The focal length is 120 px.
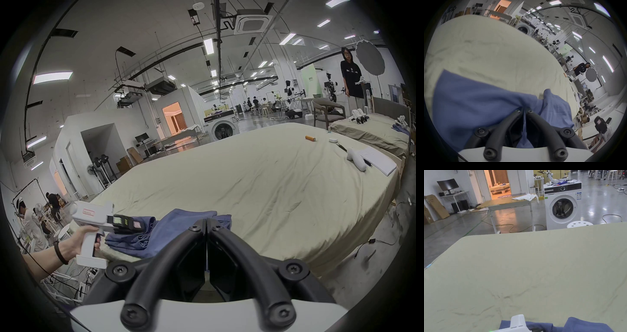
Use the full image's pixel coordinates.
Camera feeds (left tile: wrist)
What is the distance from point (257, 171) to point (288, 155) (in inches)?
7.32

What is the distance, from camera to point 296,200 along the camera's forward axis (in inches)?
10.46

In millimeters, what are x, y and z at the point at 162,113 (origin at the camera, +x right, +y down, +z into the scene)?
(-2748, -3243, 6752)

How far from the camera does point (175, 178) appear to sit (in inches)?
26.69

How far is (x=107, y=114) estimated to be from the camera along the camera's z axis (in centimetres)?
403.1

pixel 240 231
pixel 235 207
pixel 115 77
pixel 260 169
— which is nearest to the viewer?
pixel 240 231

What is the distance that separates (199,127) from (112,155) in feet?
18.074

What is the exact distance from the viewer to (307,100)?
10.900ft

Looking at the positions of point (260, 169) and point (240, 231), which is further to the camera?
point (260, 169)

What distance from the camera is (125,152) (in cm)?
499.2

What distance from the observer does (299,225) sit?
0.661 feet

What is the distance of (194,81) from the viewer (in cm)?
744.2

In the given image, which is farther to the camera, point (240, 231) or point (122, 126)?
point (122, 126)

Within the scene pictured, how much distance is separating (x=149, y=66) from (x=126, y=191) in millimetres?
5239

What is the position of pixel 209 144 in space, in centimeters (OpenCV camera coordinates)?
(1.9, -22.3, 121.3)

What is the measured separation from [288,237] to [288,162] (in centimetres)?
33.5

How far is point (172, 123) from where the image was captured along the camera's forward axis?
720.7cm
